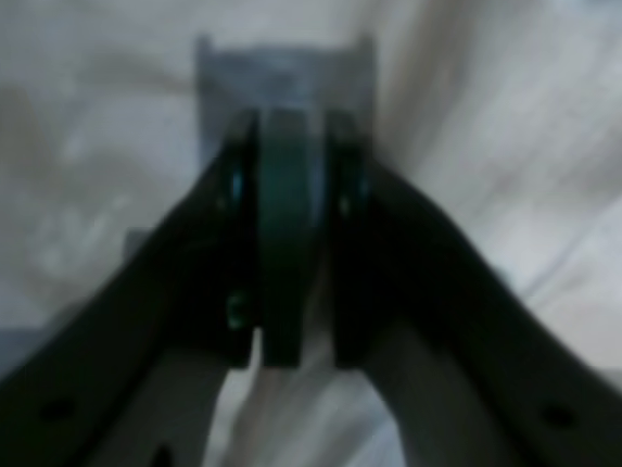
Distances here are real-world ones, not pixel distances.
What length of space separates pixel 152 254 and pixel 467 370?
0.04 metres

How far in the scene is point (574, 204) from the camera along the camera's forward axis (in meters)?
0.13

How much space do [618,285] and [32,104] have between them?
0.14m

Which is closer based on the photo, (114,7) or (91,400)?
(91,400)

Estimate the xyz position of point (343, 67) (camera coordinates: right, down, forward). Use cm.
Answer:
(0.7, -3.7, 13.0)

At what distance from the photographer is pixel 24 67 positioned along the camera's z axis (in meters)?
0.14

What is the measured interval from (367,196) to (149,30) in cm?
7.3

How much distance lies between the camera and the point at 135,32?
0.440ft

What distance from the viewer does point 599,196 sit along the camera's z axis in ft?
0.41

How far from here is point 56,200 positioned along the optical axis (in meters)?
0.15

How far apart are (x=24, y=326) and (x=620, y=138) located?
14.8 cm

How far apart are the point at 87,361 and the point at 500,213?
9.1 cm

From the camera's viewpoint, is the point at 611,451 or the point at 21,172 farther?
the point at 21,172

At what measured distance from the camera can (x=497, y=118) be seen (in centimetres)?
11.8

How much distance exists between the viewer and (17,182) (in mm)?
150

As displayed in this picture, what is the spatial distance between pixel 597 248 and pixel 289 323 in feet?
0.25

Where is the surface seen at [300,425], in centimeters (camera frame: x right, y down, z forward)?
(-0.3, 4.8, 15.3)

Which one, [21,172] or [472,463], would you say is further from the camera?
[21,172]

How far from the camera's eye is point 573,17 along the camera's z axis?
0.364 feet

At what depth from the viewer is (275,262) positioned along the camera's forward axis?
0.301ft

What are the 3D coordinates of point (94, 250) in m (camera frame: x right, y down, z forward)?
(-0.057, 0.004, 0.156)
